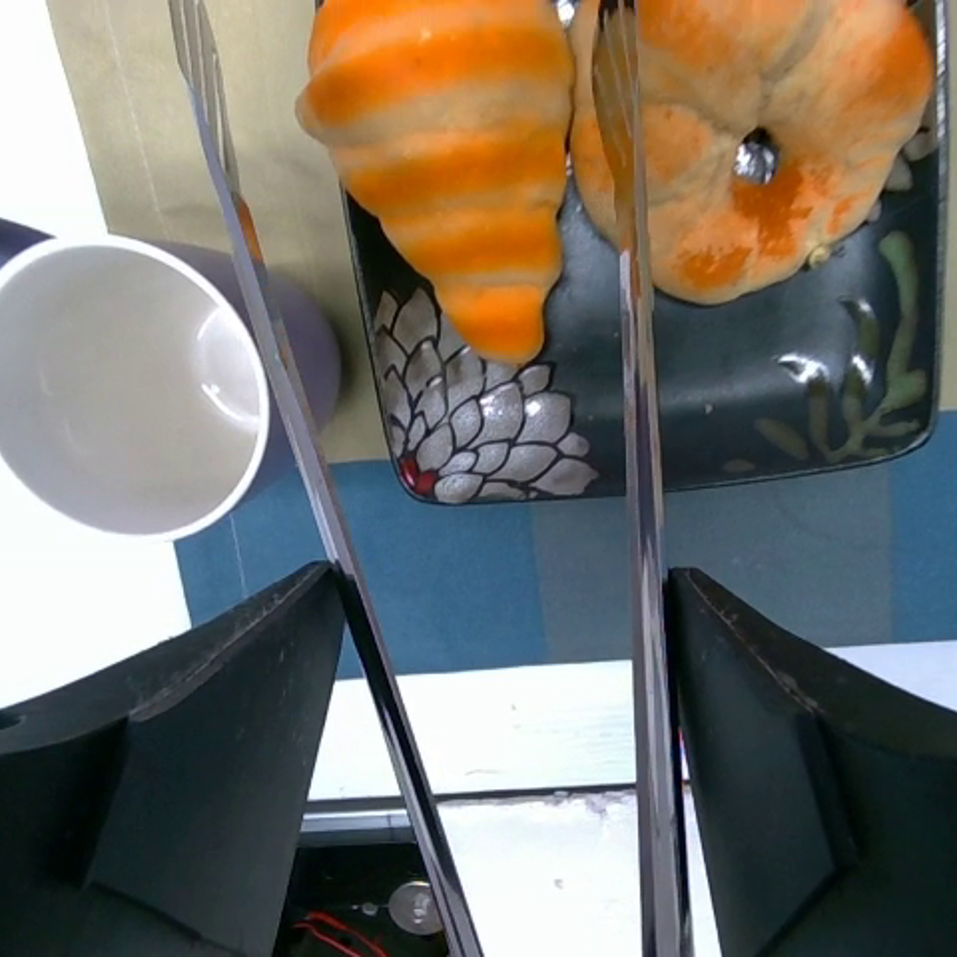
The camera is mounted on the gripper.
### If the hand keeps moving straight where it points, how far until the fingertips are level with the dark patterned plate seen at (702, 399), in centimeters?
12.2

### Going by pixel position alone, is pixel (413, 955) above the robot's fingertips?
no

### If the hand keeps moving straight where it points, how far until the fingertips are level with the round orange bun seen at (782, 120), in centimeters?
15.5

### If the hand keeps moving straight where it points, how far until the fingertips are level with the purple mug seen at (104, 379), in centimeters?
9.9

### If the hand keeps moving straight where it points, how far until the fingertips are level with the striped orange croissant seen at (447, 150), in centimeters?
12.6

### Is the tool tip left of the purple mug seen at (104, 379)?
no

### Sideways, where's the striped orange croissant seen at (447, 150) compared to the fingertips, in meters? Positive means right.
-0.019

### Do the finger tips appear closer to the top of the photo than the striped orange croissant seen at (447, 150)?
no

